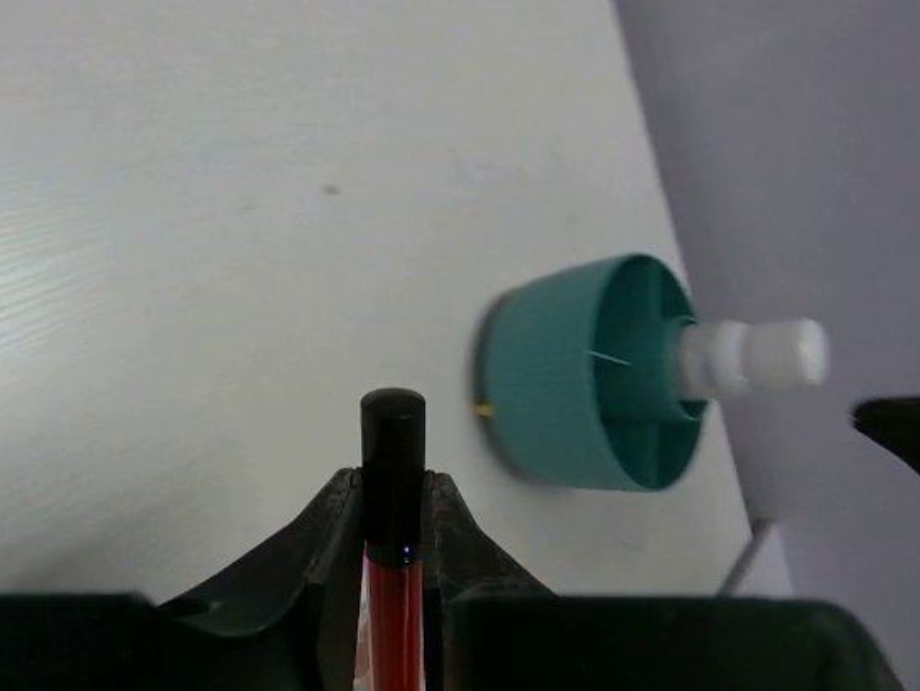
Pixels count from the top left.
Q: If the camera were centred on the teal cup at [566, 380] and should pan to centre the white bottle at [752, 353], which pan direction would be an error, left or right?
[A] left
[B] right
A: A
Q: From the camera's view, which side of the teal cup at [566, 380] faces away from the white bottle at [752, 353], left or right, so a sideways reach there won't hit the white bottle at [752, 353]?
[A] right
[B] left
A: B
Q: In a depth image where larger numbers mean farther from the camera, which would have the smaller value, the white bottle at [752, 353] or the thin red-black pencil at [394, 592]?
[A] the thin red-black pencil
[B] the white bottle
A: A
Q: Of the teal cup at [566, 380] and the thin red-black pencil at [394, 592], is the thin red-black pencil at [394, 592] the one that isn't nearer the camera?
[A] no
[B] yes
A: A
